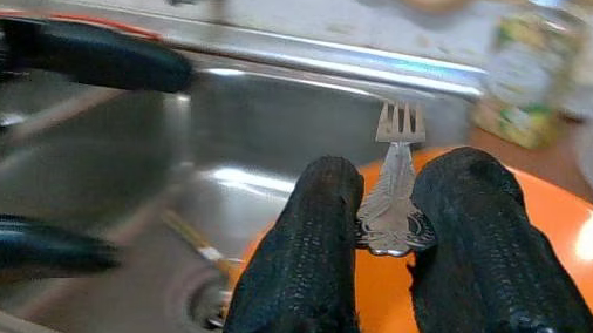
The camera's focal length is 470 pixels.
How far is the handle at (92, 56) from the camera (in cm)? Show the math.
Actual size: about 2.3 cm
Edges: (87, 84), (99, 26)
Apparent size = sqrt((99 - 87)^2 + (84 - 26)^2) = 59 px
Depth = focal length * actual size / apparent size = 470 * 2.3 / 59 = 18.3 cm
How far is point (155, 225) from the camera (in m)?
0.524
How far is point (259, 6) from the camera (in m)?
0.620
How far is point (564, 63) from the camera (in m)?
0.406
